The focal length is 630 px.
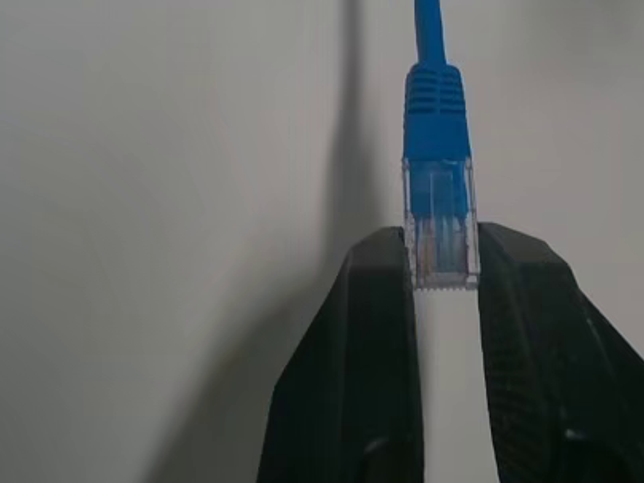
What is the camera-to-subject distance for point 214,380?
10.8cm

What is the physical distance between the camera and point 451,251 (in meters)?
0.090

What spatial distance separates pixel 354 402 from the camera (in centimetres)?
6.4

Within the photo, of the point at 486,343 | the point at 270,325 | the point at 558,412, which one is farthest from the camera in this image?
the point at 270,325

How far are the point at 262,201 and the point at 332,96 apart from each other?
0.034m

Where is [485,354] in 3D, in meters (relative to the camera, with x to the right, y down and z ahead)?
(0.023, 0.016, 0.089)

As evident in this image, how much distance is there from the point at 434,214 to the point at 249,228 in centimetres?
4.2

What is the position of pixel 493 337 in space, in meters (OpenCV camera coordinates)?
(0.023, 0.013, 0.082)

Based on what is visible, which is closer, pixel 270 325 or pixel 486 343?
pixel 486 343

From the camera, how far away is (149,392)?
10.4 centimetres

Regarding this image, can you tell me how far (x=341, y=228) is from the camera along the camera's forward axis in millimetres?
128

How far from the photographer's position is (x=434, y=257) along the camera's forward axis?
0.090 metres

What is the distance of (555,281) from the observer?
0.074m

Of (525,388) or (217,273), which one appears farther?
(217,273)

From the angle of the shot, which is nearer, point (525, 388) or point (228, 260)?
point (525, 388)

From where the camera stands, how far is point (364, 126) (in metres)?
0.142

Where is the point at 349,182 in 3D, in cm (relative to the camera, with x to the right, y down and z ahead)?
(0.6, -1.3, 13.4)

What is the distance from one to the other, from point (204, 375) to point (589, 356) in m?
0.065

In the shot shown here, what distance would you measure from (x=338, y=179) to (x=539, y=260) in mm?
63

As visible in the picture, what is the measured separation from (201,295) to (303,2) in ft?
0.269

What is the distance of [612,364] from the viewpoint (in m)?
0.065

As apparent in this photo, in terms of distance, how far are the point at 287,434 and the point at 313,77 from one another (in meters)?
0.098

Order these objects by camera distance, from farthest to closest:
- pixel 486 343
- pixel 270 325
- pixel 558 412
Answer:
pixel 270 325
pixel 486 343
pixel 558 412
